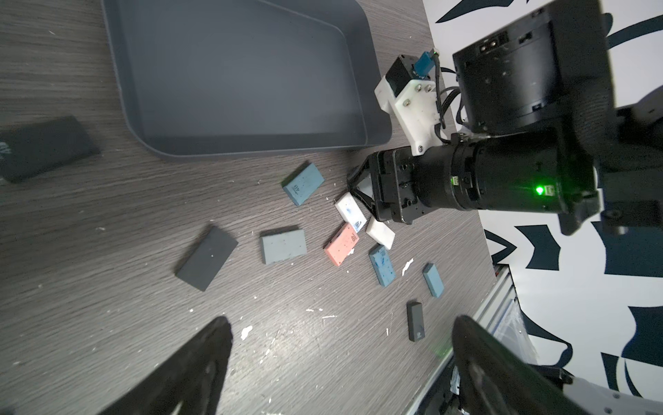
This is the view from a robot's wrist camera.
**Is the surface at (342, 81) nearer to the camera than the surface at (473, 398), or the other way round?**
surface at (473, 398)

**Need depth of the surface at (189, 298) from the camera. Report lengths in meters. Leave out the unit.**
0.187

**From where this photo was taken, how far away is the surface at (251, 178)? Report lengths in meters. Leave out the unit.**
0.233

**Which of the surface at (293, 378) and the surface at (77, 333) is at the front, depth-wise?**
surface at (77, 333)

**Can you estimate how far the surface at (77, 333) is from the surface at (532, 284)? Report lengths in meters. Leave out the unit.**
0.767

